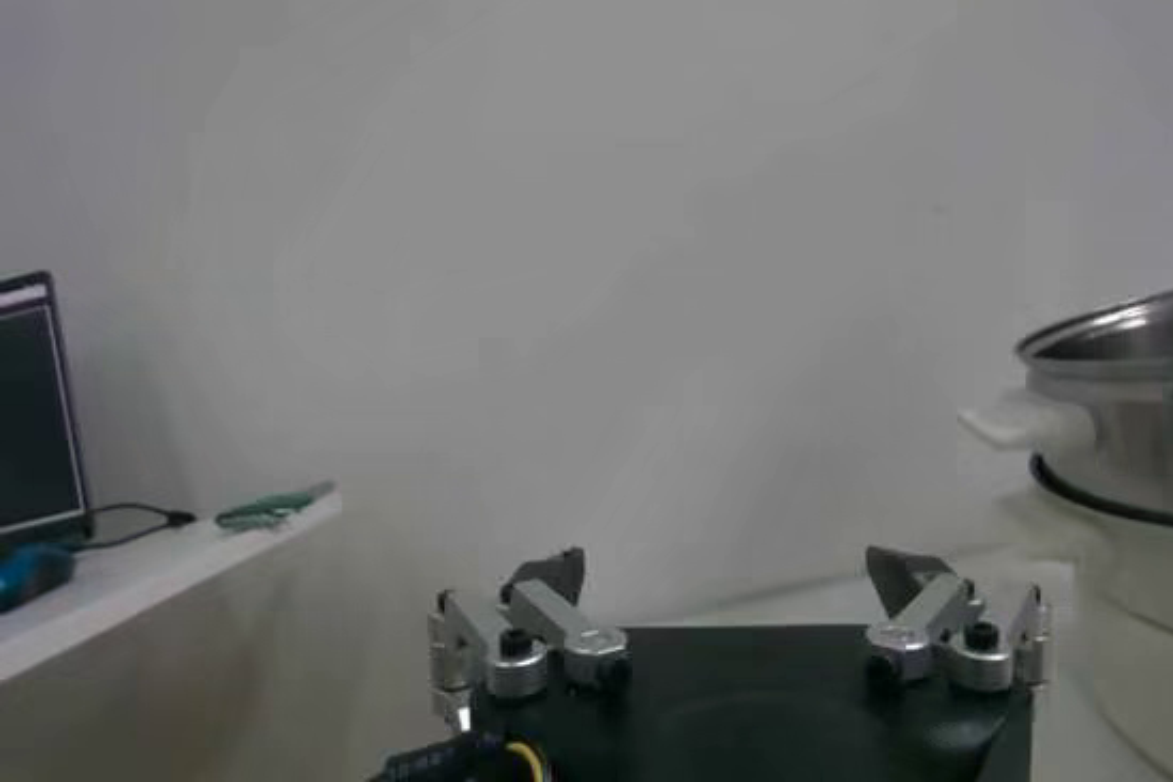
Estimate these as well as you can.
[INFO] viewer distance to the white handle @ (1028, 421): 34 cm
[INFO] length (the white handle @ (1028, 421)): 7 cm
